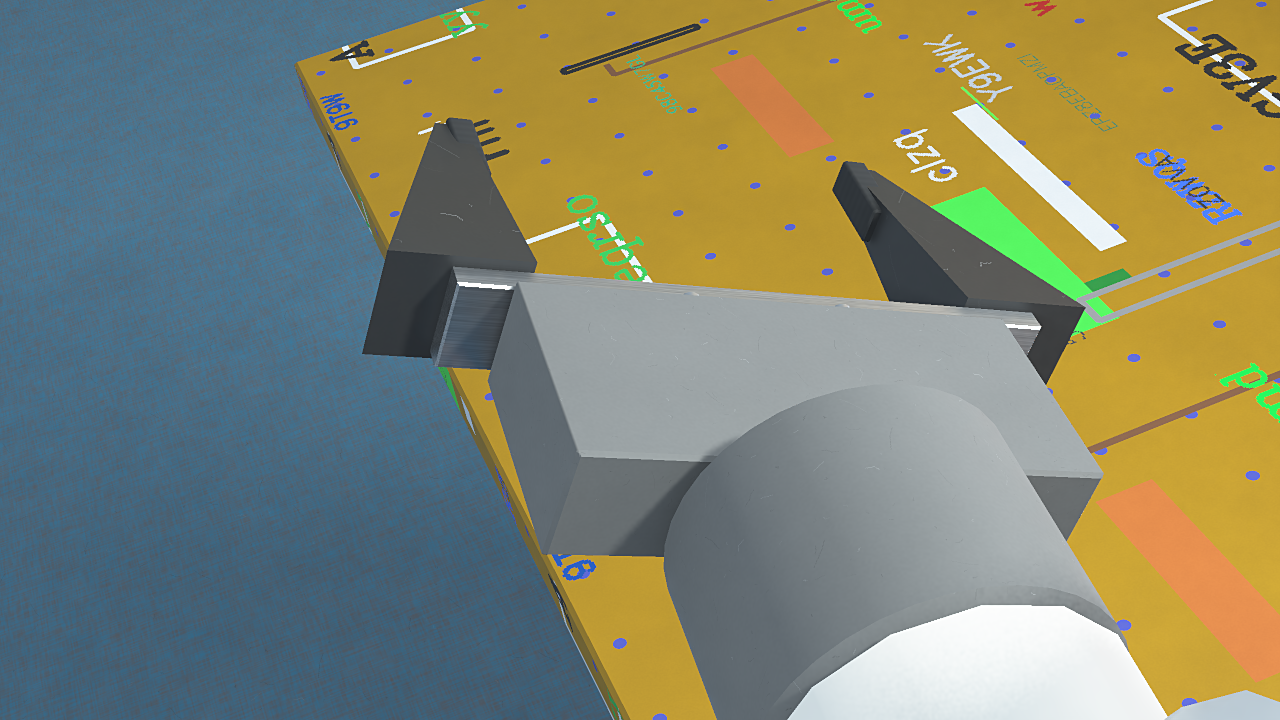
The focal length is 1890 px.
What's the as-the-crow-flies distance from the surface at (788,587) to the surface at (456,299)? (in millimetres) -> ~96 mm
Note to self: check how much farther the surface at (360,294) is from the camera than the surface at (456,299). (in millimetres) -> ~2031 mm
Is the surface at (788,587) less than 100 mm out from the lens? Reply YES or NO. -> NO
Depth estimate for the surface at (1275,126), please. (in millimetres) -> ~925 mm
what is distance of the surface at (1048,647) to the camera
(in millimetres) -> ~287 mm
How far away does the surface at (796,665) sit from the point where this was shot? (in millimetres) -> ~296 mm
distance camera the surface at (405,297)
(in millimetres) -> ~366 mm
